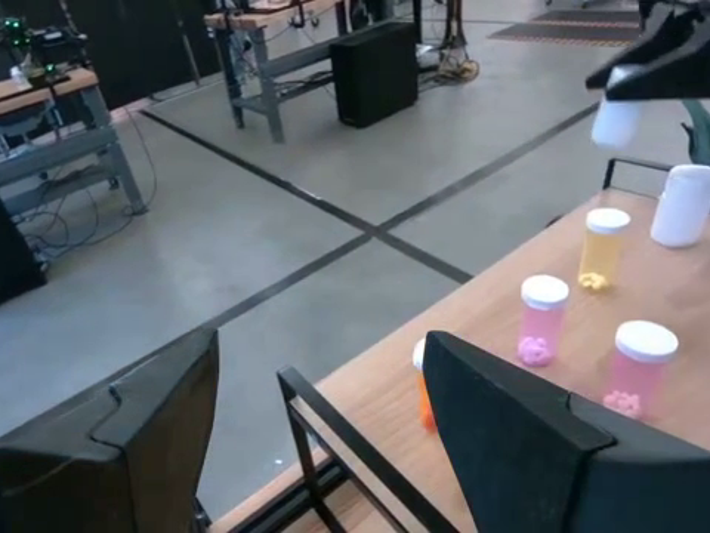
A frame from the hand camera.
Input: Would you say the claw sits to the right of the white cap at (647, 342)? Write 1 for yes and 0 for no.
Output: 0
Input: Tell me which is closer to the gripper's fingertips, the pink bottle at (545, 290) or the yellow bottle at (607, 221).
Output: the pink bottle
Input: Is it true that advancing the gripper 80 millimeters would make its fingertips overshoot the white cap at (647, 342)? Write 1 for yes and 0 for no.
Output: 0
